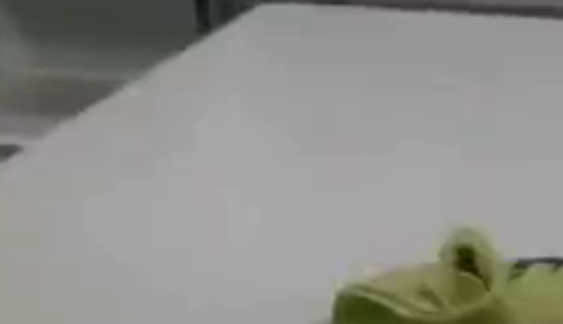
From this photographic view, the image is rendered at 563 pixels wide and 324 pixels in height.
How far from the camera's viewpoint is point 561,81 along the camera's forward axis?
511mm

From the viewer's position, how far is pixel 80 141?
471 mm

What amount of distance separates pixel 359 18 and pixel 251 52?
0.135 meters

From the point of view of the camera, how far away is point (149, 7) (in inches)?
67.83

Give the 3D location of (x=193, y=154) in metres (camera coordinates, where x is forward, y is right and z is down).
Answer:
(0.443, -0.051, -0.004)

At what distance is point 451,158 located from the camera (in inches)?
16.19

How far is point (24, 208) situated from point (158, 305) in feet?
0.410

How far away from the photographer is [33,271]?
0.344 m

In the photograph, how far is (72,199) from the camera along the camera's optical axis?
40.2 centimetres

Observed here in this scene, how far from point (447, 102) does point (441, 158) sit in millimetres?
87

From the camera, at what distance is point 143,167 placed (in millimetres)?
430

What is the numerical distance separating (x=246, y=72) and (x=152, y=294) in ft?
0.926

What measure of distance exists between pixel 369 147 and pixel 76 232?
17.1cm

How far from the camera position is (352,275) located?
1.037 feet

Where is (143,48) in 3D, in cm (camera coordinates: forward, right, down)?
(178.4, -32.1, -27.0)

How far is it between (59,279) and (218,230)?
0.246 ft

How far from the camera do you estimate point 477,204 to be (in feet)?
1.190

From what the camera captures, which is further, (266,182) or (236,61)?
(236,61)

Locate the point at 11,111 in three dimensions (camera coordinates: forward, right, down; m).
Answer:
(1.692, -0.587, -0.111)
